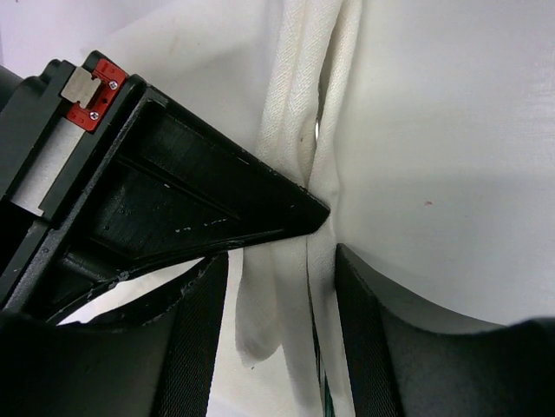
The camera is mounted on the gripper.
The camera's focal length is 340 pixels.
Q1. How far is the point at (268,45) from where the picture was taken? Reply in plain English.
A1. 16.6 cm or so.

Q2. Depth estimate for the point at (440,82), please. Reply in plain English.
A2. The point at (440,82) sits about 12.0 cm away.

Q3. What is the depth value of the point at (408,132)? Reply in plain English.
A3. Depth: 12.8 cm.

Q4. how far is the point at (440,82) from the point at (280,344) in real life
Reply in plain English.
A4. About 14.2 cm.

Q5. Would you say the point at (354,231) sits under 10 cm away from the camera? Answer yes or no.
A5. no

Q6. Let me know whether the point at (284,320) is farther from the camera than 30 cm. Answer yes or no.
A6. no

